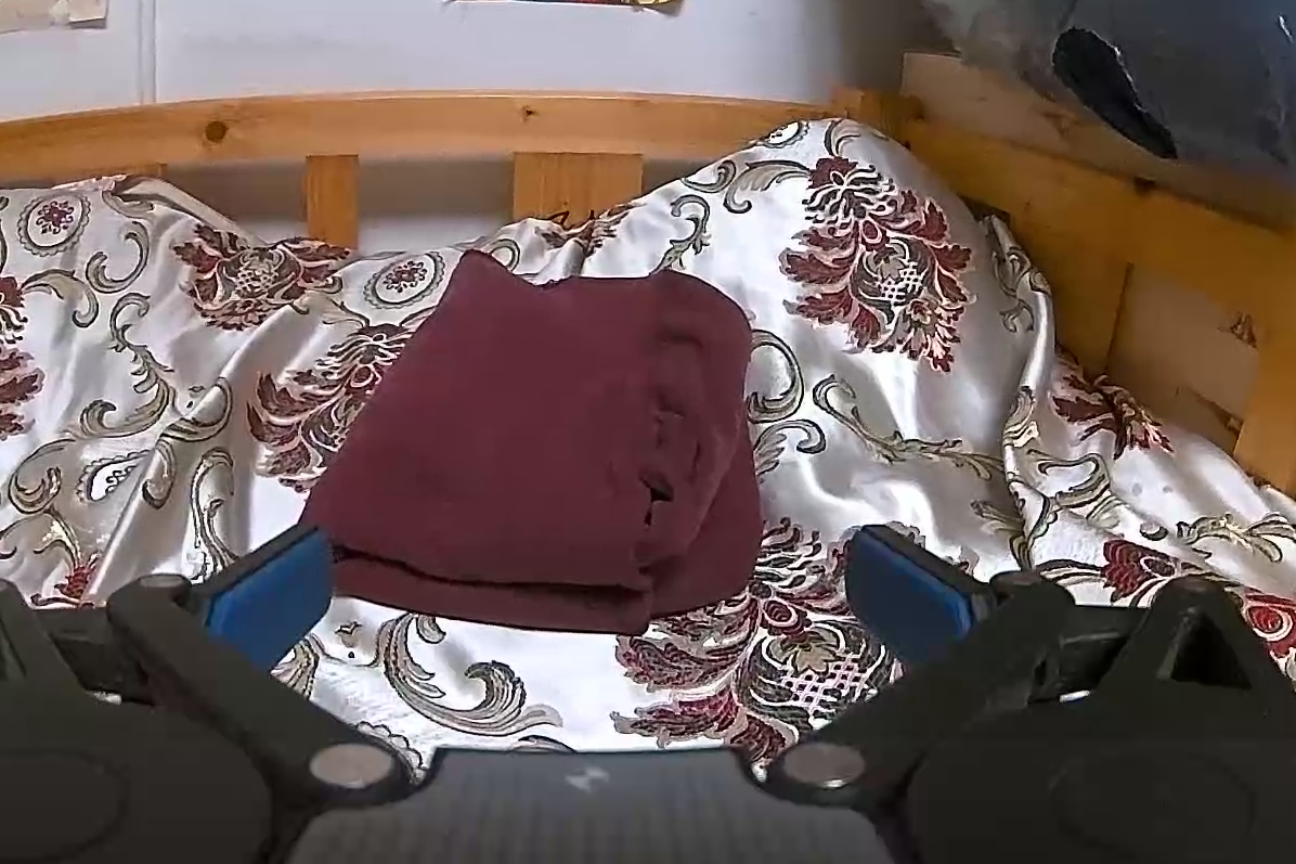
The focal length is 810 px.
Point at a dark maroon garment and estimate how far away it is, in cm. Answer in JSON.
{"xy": [547, 464], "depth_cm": 39.6}
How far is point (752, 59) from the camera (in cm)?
77.3
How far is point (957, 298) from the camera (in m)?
0.529
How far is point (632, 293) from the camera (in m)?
0.518
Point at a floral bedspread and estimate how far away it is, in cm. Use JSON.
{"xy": [90, 381], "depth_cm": 49.0}
